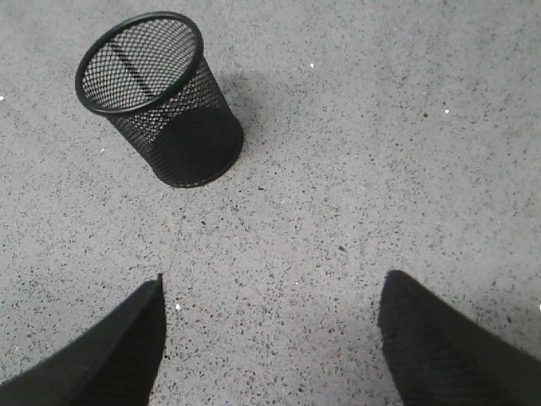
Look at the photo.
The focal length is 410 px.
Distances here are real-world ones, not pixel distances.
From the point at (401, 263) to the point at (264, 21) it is 0.274 metres.
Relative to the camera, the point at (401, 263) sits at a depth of 0.256 metres.
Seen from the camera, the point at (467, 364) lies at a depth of 0.070 metres.
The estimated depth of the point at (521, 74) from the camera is 0.303 metres.
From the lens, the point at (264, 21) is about 0.406 metres away.
